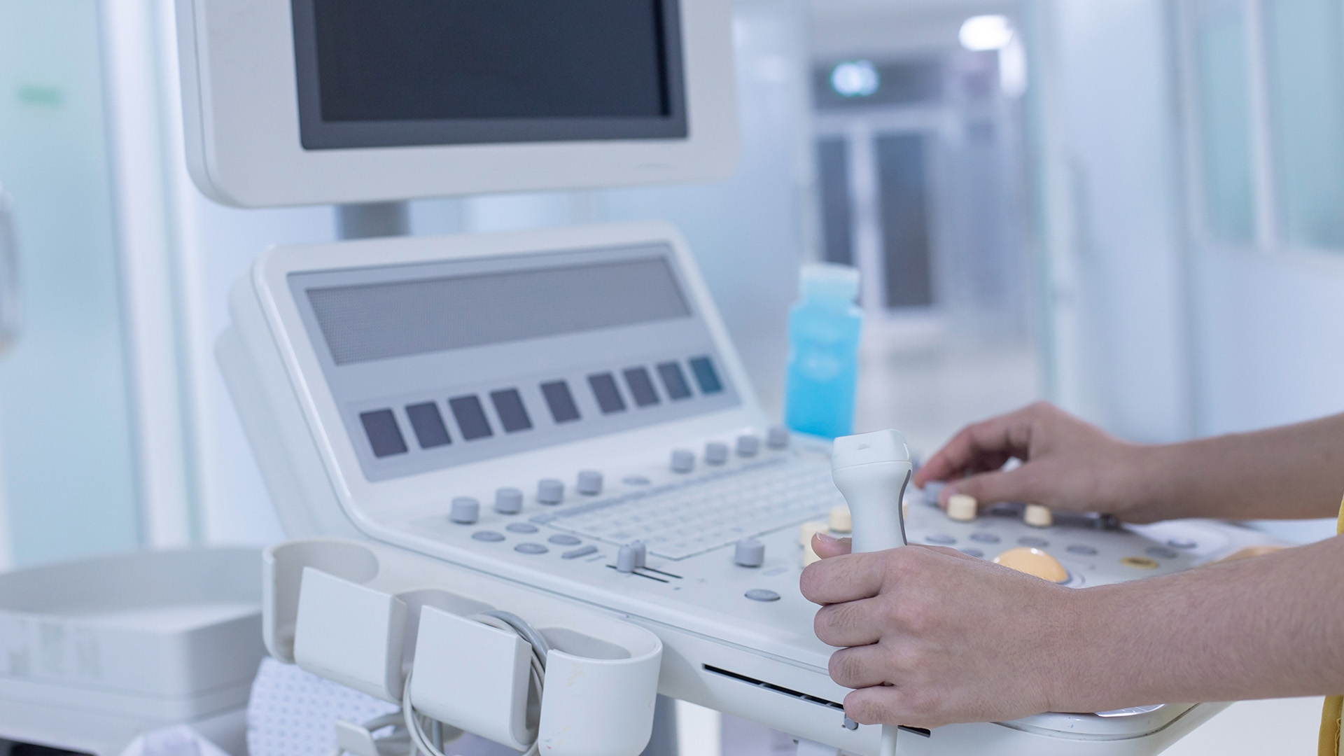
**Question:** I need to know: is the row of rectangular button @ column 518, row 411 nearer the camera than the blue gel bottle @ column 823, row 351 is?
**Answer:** yes

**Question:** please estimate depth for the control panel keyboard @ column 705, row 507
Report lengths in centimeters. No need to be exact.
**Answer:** 121

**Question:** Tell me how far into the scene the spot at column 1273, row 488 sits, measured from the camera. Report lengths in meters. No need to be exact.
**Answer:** 1.18

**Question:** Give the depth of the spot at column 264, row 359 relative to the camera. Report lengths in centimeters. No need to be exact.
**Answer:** 120

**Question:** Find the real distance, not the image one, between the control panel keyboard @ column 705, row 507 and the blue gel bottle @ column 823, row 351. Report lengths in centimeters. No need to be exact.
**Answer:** 34

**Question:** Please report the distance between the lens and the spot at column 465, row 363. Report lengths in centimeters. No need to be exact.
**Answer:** 128

